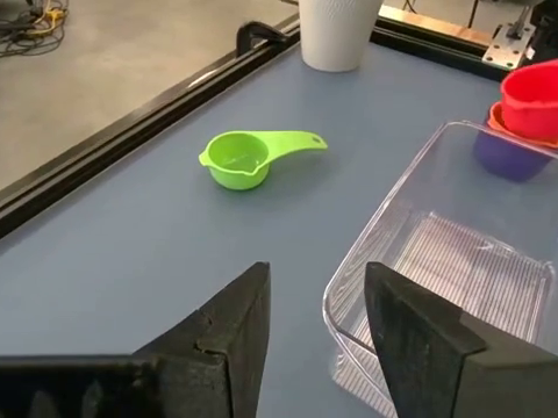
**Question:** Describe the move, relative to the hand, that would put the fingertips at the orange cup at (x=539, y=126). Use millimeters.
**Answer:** Move 224mm to the right, 13mm up and 257mm forward.

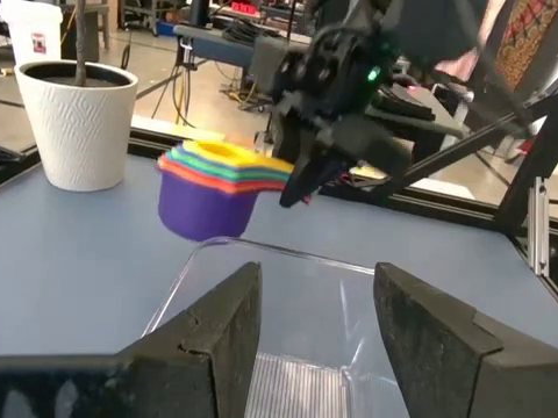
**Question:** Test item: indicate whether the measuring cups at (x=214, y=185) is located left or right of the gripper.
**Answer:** Left, I think.

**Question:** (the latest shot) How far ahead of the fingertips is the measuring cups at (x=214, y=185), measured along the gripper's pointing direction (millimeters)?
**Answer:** About 184mm, forward only.

